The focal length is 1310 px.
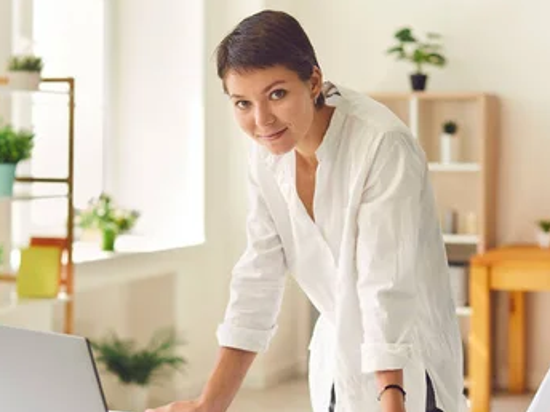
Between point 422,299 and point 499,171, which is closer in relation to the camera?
point 422,299

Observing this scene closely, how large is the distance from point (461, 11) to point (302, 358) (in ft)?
6.58

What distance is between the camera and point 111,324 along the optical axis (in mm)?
5793

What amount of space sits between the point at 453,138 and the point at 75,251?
78.8 inches

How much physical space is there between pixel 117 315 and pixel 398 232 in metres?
3.69

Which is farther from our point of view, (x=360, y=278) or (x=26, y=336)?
(x=360, y=278)

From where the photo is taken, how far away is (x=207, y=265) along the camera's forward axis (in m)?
6.43

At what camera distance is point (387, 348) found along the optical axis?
226cm

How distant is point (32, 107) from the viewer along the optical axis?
5.43 metres

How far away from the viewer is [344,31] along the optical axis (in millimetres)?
6945

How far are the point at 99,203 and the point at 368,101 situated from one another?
342 cm

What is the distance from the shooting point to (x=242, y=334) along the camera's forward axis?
247 centimetres

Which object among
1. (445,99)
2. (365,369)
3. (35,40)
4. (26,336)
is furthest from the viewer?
(445,99)

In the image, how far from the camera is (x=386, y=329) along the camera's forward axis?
2.28 meters

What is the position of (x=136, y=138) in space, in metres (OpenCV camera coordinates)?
(-0.67, -0.33, 6.30)

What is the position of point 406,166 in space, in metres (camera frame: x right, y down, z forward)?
(0.23, -0.07, 2.35)

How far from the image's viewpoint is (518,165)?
6608 millimetres

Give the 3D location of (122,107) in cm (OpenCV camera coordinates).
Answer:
(-74, -47, 630)

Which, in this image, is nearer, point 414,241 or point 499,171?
point 414,241

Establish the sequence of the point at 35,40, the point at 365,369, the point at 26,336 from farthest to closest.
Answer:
the point at 35,40, the point at 365,369, the point at 26,336

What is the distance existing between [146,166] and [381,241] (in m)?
4.05

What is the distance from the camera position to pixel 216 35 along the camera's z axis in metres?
6.45

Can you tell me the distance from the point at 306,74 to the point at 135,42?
4.20 meters
